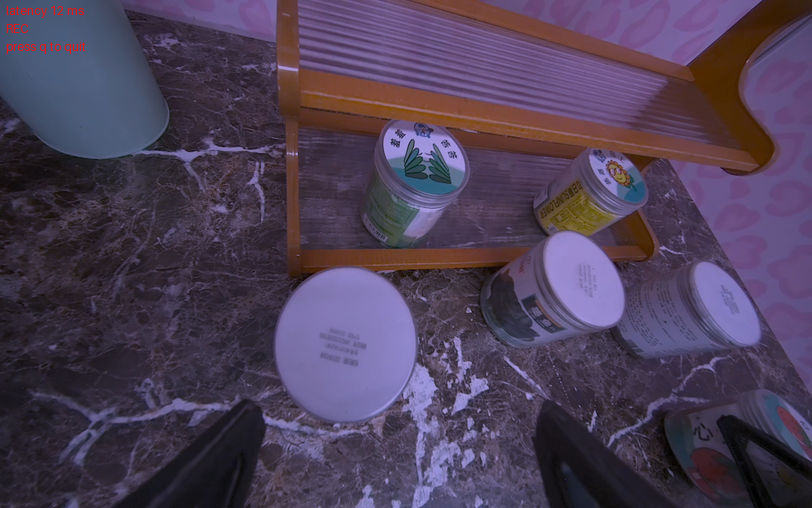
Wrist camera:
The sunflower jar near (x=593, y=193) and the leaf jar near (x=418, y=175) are 21.2cm apart.
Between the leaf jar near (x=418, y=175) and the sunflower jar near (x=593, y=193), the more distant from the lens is the sunflower jar.
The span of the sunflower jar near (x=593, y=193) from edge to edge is 7.9cm.
